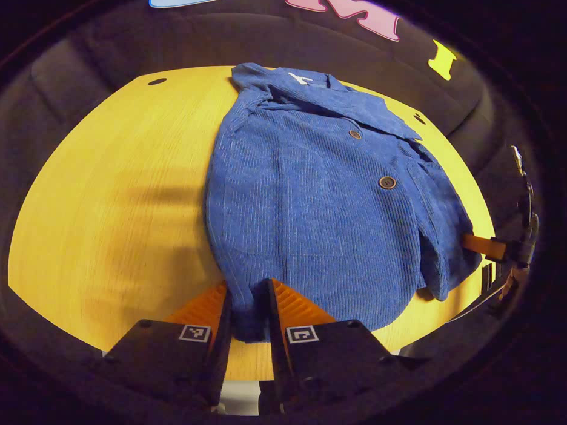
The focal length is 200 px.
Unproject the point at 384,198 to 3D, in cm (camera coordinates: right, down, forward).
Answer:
(12.7, -2.0, 21.8)

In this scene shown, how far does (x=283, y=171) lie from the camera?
0.701 feet

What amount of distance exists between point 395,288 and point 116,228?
0.985ft

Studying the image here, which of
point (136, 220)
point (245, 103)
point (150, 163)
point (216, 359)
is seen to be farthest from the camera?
point (245, 103)

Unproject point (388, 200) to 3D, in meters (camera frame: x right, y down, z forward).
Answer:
(0.132, -0.017, 0.215)

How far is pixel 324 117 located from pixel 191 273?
32.2 centimetres

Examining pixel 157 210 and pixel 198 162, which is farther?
pixel 198 162

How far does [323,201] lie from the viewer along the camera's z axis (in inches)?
8.08

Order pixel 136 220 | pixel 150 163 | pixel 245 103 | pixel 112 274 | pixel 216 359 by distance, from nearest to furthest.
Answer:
pixel 216 359, pixel 112 274, pixel 136 220, pixel 150 163, pixel 245 103

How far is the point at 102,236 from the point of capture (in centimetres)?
13.1

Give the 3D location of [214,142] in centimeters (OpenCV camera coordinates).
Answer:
(-8.2, -10.0, 21.5)

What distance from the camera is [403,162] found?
26.4 centimetres

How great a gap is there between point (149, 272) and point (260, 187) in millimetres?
145

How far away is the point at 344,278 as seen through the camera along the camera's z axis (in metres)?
0.167

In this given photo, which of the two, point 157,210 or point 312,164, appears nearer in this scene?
point 157,210

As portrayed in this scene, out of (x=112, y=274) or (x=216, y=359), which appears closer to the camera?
(x=216, y=359)

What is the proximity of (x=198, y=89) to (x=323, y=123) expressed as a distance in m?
0.270

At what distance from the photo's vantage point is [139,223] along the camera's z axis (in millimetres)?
150

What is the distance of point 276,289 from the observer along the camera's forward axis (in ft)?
0.417

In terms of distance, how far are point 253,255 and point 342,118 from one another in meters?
0.290

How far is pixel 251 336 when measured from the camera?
114 millimetres

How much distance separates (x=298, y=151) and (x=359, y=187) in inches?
3.60

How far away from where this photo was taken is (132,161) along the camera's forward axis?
0.601 feet
